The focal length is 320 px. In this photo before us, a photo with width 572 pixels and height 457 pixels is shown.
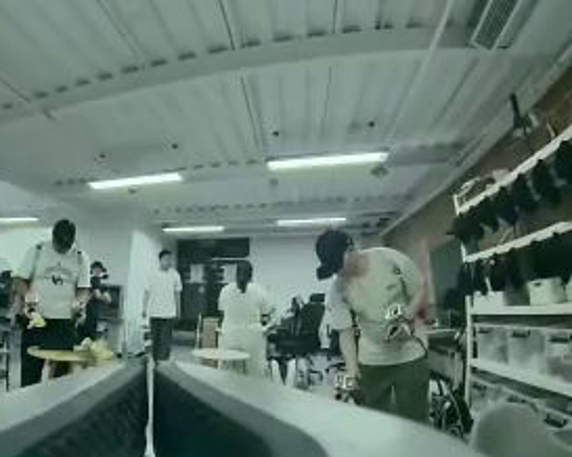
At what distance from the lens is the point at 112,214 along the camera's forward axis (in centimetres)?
476.3

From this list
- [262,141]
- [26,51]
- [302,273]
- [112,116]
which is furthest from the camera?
[302,273]

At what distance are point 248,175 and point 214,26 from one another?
7.942 feet

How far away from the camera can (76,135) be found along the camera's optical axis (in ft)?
9.77

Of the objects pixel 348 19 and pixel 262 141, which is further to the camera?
pixel 262 141

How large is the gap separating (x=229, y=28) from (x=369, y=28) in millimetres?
1050

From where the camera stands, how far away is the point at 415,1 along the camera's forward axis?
6.650ft

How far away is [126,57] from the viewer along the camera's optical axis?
2.07m

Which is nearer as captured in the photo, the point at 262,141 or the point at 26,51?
the point at 26,51

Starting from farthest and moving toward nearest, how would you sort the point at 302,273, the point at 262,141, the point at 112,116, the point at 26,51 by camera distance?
the point at 302,273
the point at 262,141
the point at 112,116
the point at 26,51

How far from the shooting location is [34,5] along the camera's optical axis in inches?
52.59

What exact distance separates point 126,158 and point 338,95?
2.70 meters

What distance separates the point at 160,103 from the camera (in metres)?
2.75

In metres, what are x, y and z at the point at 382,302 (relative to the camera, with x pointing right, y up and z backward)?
(0.548, -0.409, -1.877)

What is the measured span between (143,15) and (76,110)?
3.716ft

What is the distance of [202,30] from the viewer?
2.00 metres

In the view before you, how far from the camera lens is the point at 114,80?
2206 millimetres

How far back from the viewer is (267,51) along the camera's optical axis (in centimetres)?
221.4

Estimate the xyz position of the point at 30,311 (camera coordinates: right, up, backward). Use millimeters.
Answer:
(-1801, -673, -1775)

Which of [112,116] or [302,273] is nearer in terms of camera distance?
[112,116]

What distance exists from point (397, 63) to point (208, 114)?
1.82 metres

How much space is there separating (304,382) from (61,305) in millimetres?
3132

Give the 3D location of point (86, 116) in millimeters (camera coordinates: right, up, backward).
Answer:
(-1963, 1179, -2671)
